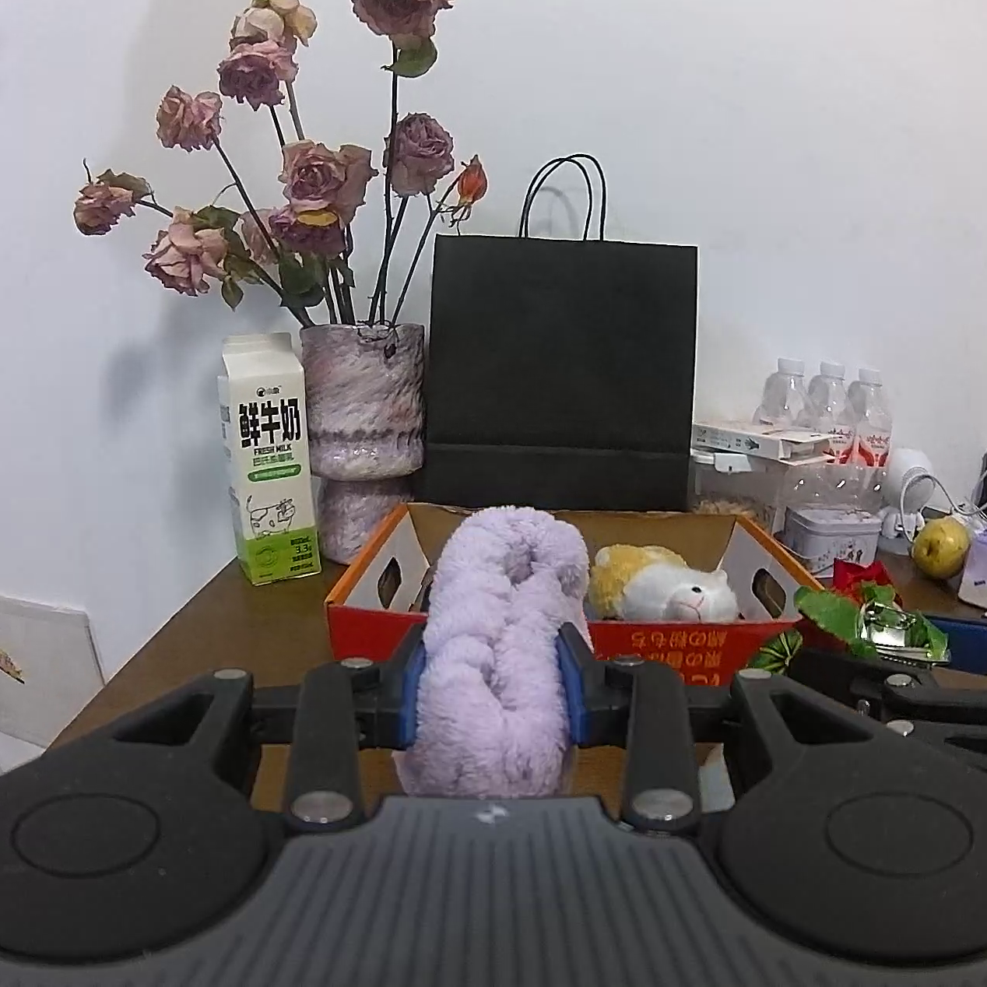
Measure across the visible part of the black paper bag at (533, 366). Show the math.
Real size ≈ 25.2 cm
Endpoints: (426, 363), (694, 373)
Size in the image = √((694 - 426)² + (373 - 363)²) = 268 px
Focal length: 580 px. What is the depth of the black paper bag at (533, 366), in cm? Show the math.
Depth = focal length × real size / size in the image = 580 × 25.2 / 268 = 54.5 cm
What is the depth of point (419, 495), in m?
0.56
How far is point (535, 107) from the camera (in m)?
0.56
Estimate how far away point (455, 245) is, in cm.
50.7
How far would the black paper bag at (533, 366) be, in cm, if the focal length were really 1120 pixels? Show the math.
Depth = focal length × real size / size in the image = 1120 × 25.2 / 268 = 105.3 cm
